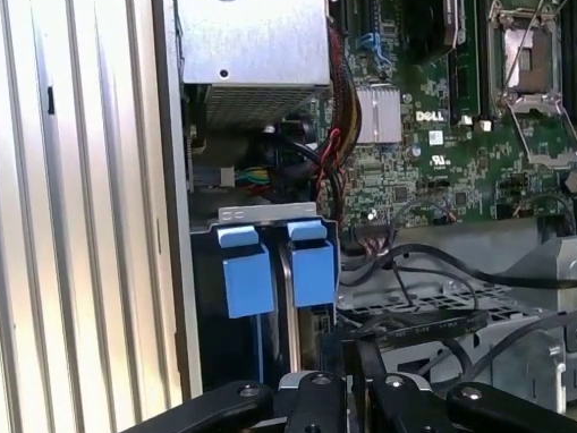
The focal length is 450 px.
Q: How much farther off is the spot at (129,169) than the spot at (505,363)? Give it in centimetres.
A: about 5.0 centimeters
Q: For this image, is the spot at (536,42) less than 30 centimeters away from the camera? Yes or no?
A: no
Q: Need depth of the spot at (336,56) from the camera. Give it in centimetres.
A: about 27.3 centimeters
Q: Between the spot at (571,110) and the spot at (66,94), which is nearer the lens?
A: the spot at (66,94)
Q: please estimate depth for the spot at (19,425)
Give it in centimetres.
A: about 32.0 centimeters
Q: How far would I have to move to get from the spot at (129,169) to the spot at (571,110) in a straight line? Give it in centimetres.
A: about 39.2 centimeters
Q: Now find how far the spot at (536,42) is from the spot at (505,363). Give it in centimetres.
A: about 28.6 centimeters
